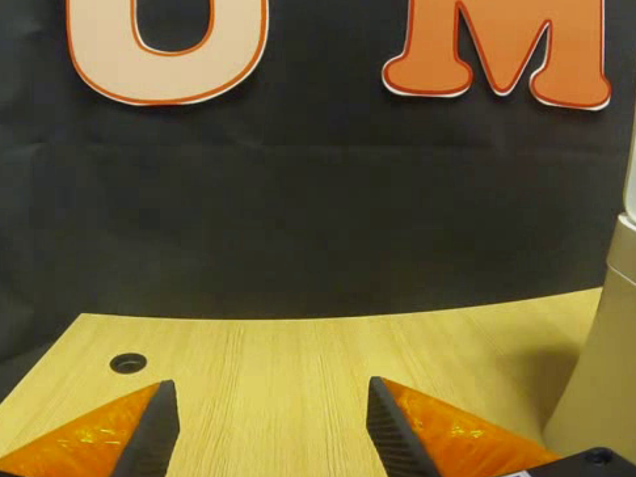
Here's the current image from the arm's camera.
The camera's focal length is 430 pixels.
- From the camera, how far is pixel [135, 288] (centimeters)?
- 59.7 centimeters
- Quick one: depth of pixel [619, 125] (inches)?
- 20.6 inches
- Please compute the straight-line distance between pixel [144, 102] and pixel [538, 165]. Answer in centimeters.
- 55.5 centimeters
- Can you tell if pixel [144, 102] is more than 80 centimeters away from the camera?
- nope
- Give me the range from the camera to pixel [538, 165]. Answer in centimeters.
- 55.1 centimeters
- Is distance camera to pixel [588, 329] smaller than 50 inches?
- yep
